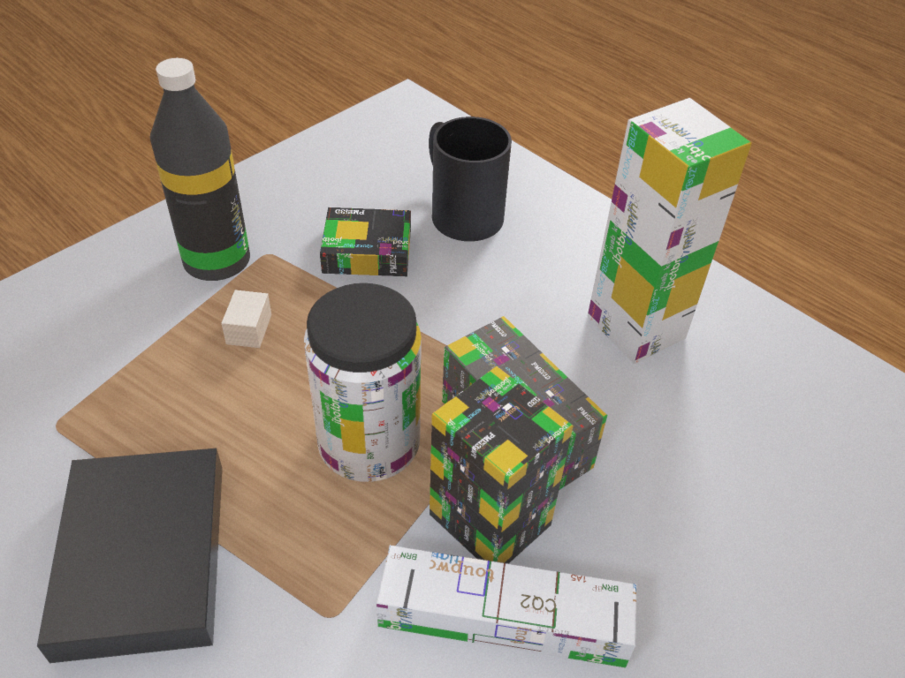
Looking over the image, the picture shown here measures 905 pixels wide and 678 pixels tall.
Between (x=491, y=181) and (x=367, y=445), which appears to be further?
(x=491, y=181)

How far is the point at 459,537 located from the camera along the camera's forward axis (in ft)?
2.269

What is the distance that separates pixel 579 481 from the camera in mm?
740

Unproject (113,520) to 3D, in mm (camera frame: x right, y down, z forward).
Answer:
(-253, 136, 665)

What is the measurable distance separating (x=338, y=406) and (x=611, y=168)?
172.7cm

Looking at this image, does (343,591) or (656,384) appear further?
(656,384)

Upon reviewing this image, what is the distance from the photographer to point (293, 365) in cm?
81.2

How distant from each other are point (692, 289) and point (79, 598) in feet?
1.810

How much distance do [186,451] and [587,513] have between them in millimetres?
325

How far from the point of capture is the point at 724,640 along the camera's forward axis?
65.1 cm

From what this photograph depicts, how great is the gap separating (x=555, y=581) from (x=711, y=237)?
0.318 m

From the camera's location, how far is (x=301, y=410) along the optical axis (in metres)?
0.779

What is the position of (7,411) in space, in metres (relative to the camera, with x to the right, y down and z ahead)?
(-0.384, 0.063, 0.768)

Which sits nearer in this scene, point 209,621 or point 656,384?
point 209,621

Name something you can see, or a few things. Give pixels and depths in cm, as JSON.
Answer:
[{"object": "box", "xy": [134, 557], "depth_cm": 64.6}, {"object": "jar", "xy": [365, 380], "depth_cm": 63.1}]

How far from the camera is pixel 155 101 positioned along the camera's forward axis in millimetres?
2373

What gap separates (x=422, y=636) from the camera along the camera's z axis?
2.119ft

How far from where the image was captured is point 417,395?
0.689m
